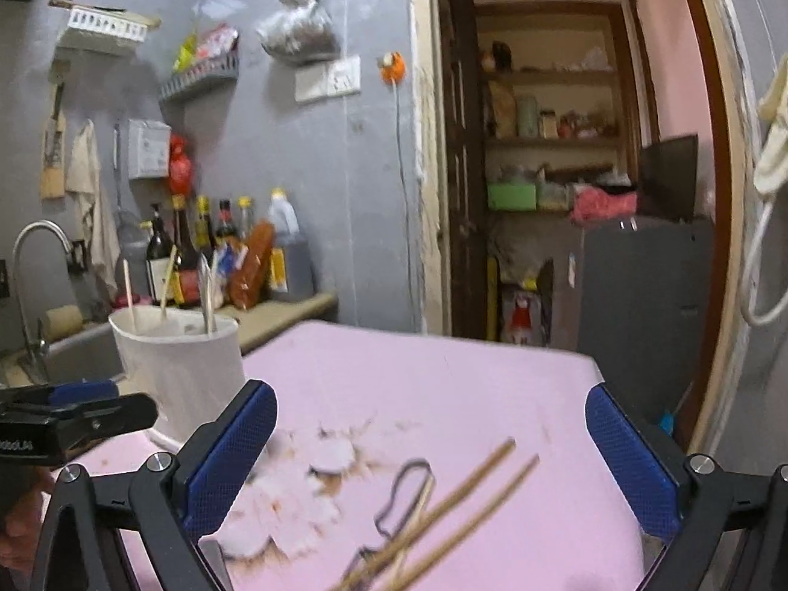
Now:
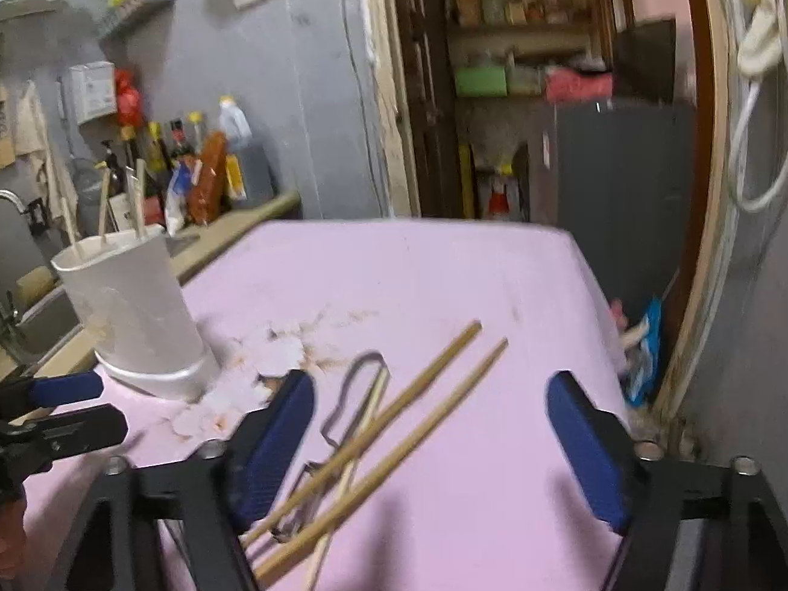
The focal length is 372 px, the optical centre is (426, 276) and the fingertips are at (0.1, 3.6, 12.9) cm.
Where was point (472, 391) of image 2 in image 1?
[508, 498]
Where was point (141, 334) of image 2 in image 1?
[195, 407]
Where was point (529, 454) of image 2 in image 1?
[556, 561]
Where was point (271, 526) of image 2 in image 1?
out of view
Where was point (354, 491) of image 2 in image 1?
[405, 574]
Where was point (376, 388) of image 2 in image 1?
[424, 491]
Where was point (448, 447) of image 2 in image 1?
[488, 543]
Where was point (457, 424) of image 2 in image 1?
[496, 527]
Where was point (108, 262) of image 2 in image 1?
[175, 344]
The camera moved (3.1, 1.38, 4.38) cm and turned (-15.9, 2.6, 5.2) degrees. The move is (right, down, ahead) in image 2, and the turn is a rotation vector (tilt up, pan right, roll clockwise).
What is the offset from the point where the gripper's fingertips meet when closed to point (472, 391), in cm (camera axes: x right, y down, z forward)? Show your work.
Match in image 1: (508, 498)
Lens distortion: too large to triangulate
Estimated depth ≈ 22.9 cm
Right of the camera ≈ 3.0 cm
Down from the camera ≈ 7.3 cm
Offset = (right, down, depth) − fingertips = (3.0, 7.3, 22.9) − (0.1, 3.6, 12.9) = (2.9, 3.7, 10.0) cm
Between the fingers? no
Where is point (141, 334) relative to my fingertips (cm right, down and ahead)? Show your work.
Match in image 1: (195, 407)
Lens distortion: too large to triangulate
Estimated depth ≈ 21.8 cm
Right of the camera ≈ -21.6 cm
Down from the camera ≈ 4.4 cm
Offset = (right, down, depth) − fingertips = (-21.6, 4.4, 21.8) − (0.1, 3.6, 12.9) = (-21.7, 0.8, 8.9) cm
Between the fingers? no
